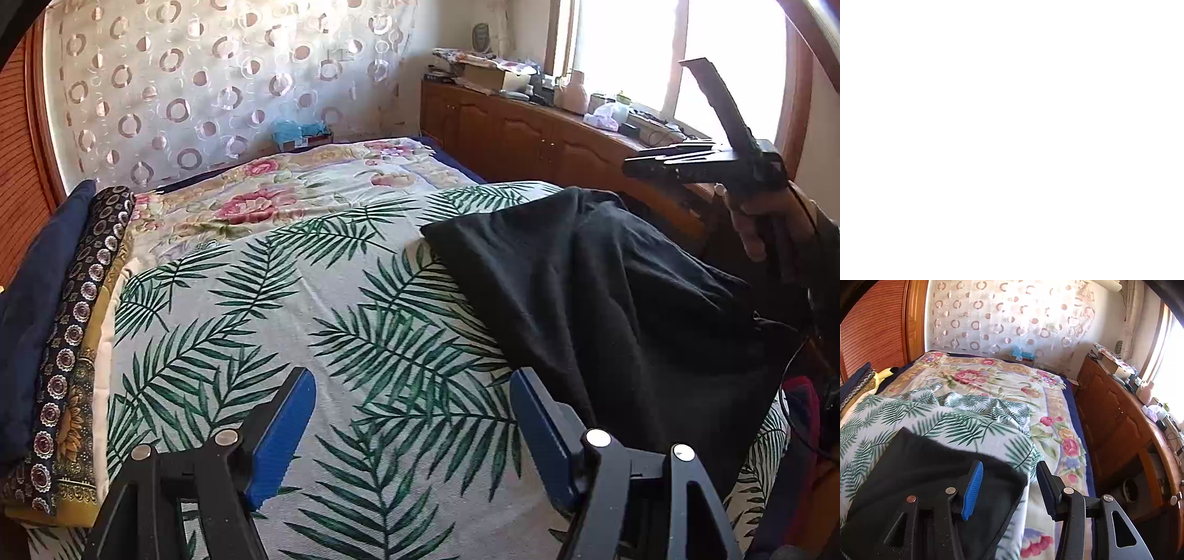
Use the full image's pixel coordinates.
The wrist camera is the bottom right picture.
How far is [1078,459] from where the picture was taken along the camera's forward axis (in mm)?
553

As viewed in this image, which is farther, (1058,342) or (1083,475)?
(1058,342)

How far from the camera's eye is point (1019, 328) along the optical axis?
1.590 metres

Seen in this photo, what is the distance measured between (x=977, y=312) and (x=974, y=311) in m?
0.041

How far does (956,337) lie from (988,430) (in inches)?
80.87

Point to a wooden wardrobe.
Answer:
(876, 332)

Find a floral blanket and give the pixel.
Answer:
[988, 381]

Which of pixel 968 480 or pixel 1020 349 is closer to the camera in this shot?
pixel 968 480

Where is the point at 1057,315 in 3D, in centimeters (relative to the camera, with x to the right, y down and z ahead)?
(58.4, -136.0, 140.4)

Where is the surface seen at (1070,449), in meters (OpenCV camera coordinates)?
(0.260, 0.125, 0.585)

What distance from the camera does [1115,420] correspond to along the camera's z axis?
92.5 centimetres

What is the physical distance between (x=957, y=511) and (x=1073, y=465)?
1.842 ft

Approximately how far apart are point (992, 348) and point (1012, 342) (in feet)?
0.894

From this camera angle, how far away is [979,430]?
223 millimetres

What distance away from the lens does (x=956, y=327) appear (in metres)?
1.606

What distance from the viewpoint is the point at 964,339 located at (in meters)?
1.724

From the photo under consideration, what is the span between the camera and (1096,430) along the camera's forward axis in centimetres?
114.7

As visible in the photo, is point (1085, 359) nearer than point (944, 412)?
No

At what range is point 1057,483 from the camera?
0.083 m
